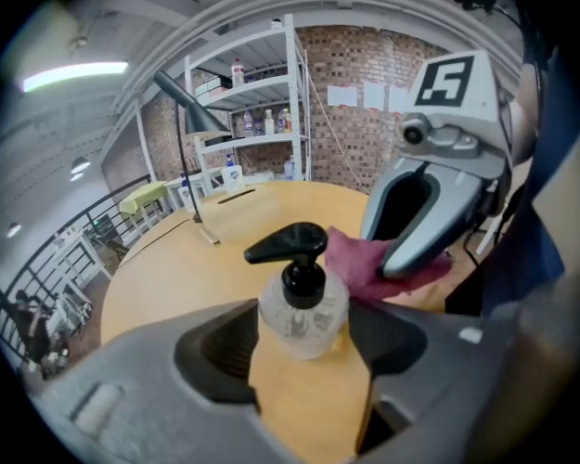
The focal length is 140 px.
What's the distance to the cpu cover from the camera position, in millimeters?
Not in the image.

What depth does the camera see the spot at pixel [371, 115] at, in millimeters?
Approx. 975 millimetres.

